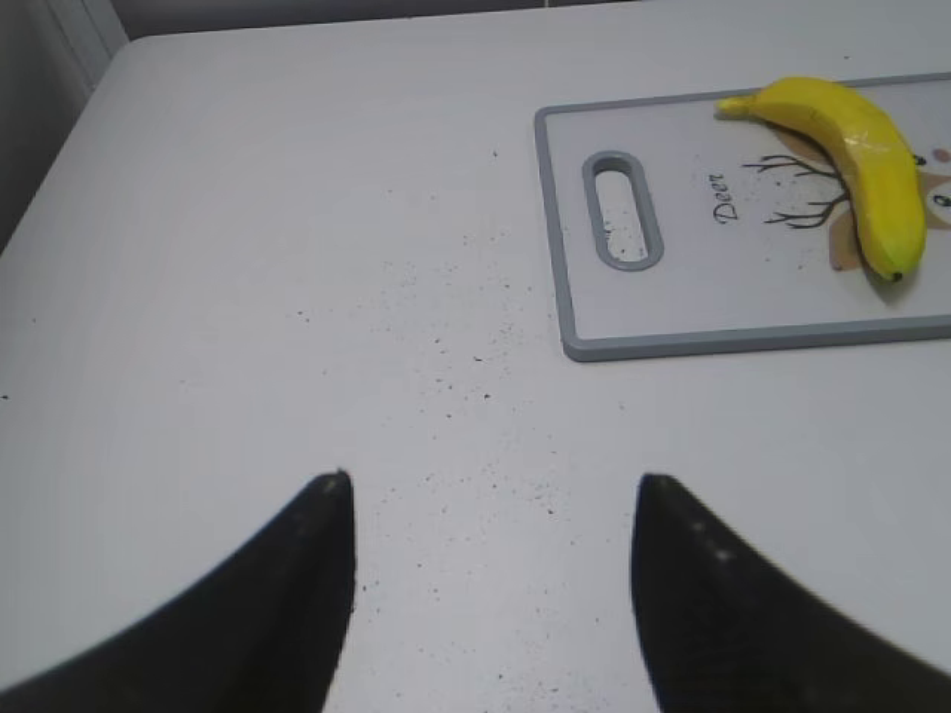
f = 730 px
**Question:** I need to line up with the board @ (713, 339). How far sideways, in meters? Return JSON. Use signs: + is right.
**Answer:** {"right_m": 0.122}

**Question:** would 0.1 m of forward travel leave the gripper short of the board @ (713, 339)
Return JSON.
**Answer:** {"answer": true}

